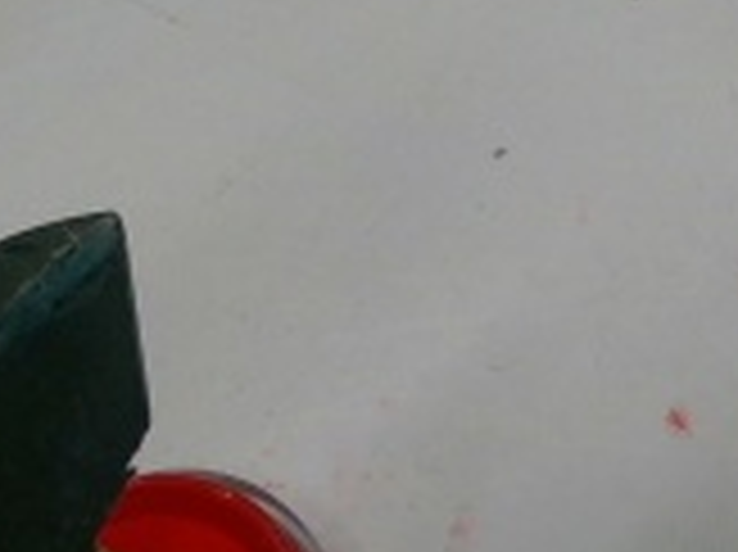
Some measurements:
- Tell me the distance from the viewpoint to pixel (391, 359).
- 19.3 centimeters
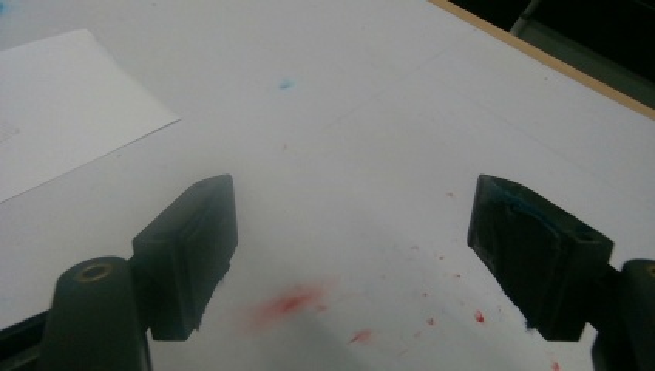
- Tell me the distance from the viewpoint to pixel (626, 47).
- 126.0 centimeters
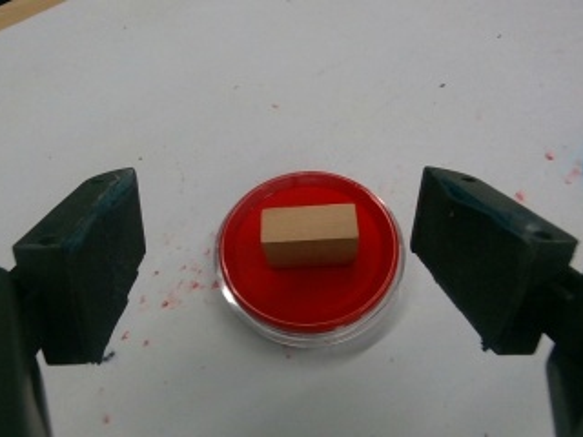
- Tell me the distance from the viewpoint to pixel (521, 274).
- 7.7 centimeters
